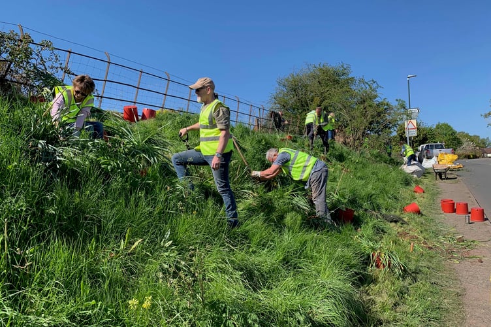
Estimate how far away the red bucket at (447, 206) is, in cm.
715.2
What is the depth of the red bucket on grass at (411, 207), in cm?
689.1
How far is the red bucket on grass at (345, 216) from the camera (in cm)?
522.3
